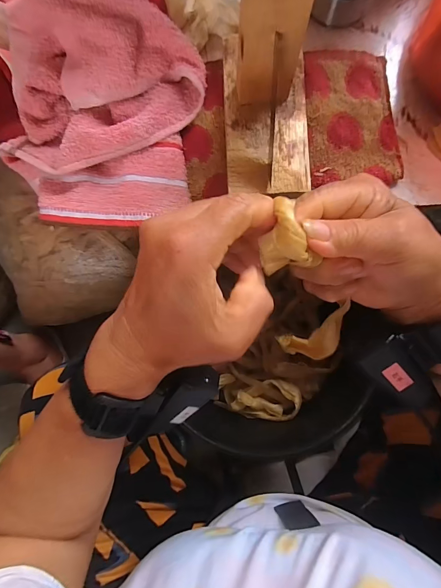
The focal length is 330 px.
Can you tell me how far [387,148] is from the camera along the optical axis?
0.985 ft

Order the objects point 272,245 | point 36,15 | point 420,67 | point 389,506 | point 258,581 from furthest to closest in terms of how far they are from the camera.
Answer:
point 389,506, point 420,67, point 36,15, point 258,581, point 272,245

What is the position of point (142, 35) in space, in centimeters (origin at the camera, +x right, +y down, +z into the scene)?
(-6.6, -21.6, 27.7)

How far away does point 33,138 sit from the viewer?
29.9 cm

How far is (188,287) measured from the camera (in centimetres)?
16.5

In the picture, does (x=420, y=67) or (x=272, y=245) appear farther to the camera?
(x=420, y=67)

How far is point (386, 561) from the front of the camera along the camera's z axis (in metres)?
0.22

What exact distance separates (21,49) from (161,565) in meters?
0.45

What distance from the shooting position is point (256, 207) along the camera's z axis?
0.584 feet

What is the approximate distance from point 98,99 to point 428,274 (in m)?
0.28

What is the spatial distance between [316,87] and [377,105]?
0.188ft

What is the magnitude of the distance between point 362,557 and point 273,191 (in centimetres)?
28.0

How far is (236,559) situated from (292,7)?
37.0cm

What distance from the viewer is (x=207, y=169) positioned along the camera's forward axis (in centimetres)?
30.5

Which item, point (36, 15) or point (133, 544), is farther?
point (133, 544)

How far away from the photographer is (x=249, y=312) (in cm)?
17.4

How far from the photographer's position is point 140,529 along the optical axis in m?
0.32

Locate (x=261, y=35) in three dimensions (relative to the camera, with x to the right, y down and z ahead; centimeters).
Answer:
(2.8, -17.8, 22.9)

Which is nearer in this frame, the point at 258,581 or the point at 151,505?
the point at 258,581

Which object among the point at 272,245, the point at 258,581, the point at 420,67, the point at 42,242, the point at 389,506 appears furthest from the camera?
the point at 42,242

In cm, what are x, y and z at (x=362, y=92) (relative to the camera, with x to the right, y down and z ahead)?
(13.0, -18.4, 30.6)

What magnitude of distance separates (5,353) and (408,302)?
0.67 meters

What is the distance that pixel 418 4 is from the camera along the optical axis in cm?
31.5
